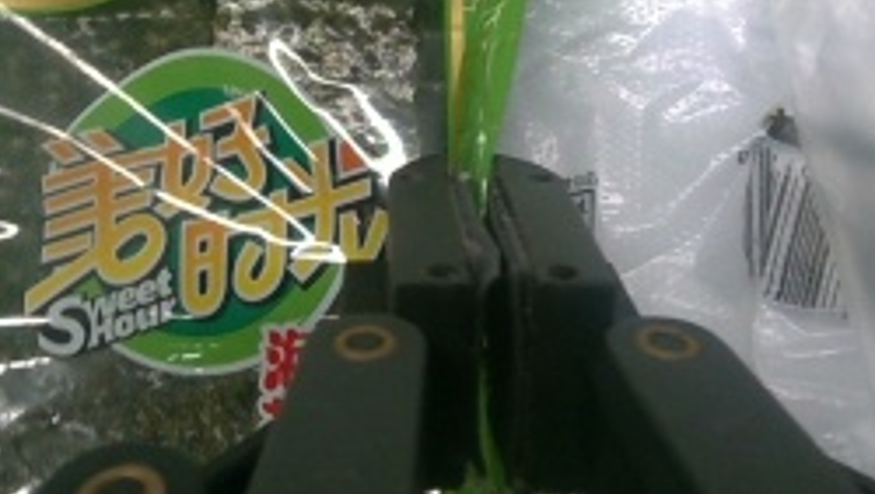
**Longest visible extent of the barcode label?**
2.7 centimetres.

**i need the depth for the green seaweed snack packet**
10.7 centimetres.

